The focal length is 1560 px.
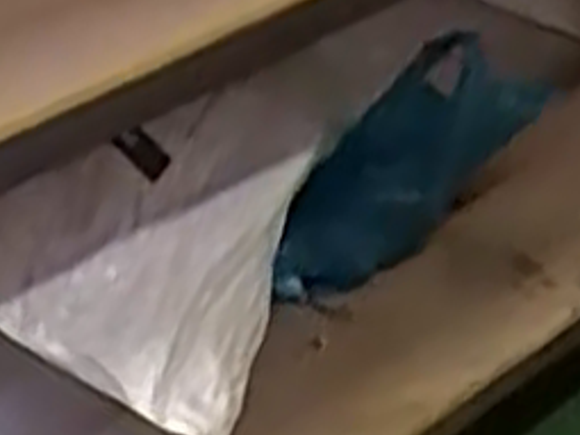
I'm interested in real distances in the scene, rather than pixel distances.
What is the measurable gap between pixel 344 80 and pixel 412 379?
9.88 inches

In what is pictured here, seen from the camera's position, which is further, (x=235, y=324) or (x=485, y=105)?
(x=485, y=105)

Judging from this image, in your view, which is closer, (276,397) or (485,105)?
(276,397)

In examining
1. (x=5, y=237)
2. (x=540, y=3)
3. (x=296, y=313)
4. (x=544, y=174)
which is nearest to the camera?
(x=5, y=237)

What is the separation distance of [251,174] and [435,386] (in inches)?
9.17

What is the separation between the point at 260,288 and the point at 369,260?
19.7cm

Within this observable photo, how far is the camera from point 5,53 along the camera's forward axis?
0.917 metres

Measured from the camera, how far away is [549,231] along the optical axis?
1.405 m

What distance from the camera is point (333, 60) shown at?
1.276 m

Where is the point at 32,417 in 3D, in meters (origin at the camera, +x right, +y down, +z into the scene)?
(-0.165, 0.129, 1.012)

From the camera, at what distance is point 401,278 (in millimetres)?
1290

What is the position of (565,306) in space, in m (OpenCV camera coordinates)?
(0.218, 0.070, 1.226)

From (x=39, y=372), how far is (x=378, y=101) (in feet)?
1.370

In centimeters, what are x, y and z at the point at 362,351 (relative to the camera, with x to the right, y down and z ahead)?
(5.8, 10.6, 123.3)

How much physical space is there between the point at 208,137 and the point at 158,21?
0.562ft

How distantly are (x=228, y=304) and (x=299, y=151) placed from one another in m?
0.131

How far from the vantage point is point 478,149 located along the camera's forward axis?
1.306 metres

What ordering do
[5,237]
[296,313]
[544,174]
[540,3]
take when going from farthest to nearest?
1. [540,3]
2. [544,174]
3. [296,313]
4. [5,237]

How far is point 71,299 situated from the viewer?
3.243ft

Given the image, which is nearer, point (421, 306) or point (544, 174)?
point (421, 306)

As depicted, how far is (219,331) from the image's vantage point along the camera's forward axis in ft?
3.379

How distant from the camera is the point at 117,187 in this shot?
3.419ft

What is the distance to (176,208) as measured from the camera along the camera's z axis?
3.507 feet
